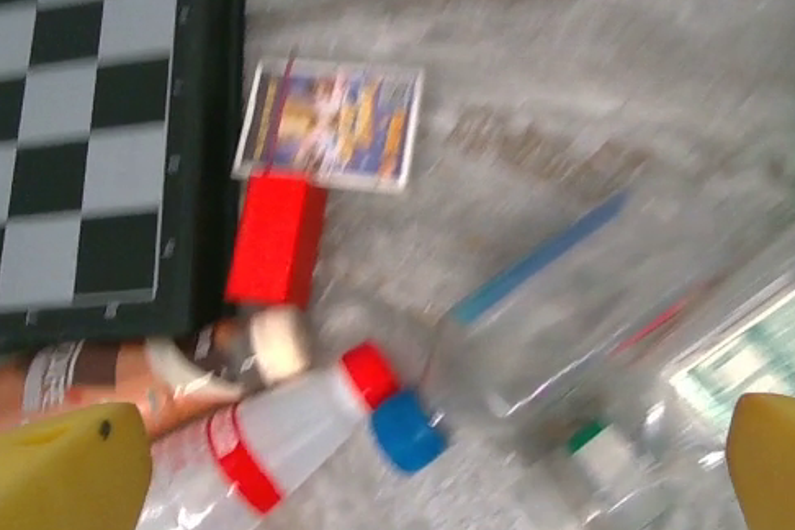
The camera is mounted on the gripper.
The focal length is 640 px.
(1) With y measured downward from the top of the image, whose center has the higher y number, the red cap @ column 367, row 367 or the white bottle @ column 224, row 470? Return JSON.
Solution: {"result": "the white bottle"}
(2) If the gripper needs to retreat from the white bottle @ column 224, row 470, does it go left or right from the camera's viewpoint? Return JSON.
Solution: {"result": "right"}
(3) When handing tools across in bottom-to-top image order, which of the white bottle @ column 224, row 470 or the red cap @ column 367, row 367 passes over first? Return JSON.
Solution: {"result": "the white bottle"}
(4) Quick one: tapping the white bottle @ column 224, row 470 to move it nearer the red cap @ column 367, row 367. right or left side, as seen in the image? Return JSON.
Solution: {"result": "left"}
